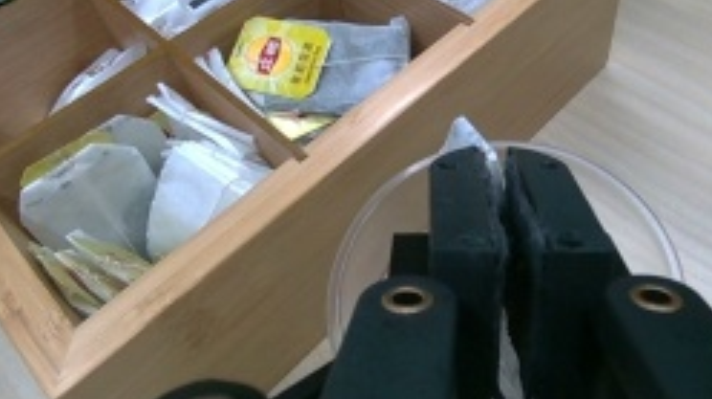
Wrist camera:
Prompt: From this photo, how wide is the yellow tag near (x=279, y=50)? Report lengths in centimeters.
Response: 3.2 cm

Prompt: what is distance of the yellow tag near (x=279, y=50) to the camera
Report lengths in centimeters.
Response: 21.4 cm

